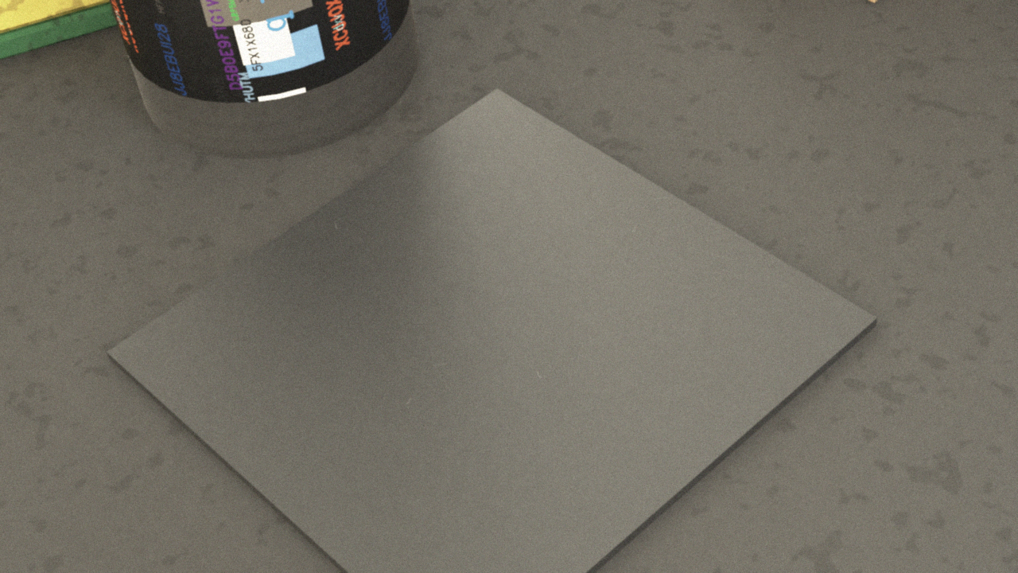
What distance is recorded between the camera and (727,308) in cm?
29.2

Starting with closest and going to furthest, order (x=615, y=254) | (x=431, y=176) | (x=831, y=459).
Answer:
(x=831, y=459)
(x=615, y=254)
(x=431, y=176)

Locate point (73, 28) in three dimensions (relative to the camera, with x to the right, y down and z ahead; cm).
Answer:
(-9.8, -5.8, 36.9)

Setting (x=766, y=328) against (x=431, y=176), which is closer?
(x=766, y=328)

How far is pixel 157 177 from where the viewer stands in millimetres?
335

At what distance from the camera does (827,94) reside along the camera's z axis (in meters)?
0.33

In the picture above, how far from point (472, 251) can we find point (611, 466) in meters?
0.06

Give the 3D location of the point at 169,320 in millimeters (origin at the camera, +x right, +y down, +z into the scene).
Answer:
(-63, 6, 303)

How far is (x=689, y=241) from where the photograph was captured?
0.999 feet

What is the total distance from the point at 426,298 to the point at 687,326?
0.158 ft

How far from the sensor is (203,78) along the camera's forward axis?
322 mm

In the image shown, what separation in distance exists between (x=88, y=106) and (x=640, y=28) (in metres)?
0.12

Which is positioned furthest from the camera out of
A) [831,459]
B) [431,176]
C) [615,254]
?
[431,176]

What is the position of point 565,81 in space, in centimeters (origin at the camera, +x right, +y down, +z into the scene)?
(1.2, -4.3, 34.4)

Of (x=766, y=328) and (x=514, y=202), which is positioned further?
(x=514, y=202)

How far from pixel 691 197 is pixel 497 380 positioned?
5.8 centimetres

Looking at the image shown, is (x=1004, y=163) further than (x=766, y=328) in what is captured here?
Yes

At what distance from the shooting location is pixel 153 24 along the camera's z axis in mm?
317

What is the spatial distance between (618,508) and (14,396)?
113 mm

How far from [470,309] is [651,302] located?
33 millimetres

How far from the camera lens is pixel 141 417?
0.953 feet

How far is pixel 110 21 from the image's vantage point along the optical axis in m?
0.37

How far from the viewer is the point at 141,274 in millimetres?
316
